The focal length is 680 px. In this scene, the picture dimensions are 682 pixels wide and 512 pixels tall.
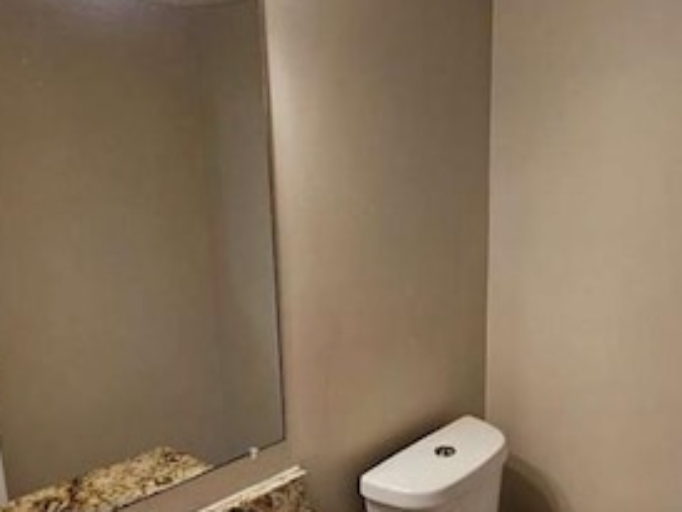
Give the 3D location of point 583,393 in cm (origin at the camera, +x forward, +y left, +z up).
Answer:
(179, -68, -38)

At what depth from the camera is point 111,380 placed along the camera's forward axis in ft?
4.17

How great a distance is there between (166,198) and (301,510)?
72 cm

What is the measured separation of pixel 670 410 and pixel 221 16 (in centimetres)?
136

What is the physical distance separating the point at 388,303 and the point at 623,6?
0.92 meters

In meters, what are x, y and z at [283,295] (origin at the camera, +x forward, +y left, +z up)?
(1.48, 0.10, -0.09)

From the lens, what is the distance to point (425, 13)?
169cm

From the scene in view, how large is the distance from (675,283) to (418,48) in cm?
85

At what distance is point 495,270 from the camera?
1.95 m

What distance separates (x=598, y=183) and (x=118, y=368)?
1.19 meters

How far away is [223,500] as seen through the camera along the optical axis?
1.41m

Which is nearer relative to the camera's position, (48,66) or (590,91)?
(48,66)

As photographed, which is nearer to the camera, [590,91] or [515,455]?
[590,91]

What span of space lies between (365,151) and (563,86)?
0.57 meters

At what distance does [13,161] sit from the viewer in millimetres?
1155

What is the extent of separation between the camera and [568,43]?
171 centimetres

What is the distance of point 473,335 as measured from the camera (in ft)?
6.42

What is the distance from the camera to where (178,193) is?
1336 millimetres

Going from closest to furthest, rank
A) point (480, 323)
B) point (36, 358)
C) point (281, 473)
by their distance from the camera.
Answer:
point (36, 358) → point (281, 473) → point (480, 323)

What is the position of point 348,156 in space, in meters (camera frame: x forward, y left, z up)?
(1.56, -0.03, 0.22)

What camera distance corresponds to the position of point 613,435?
174 cm

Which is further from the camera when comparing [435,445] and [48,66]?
[435,445]

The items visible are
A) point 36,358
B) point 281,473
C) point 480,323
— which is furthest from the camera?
point 480,323
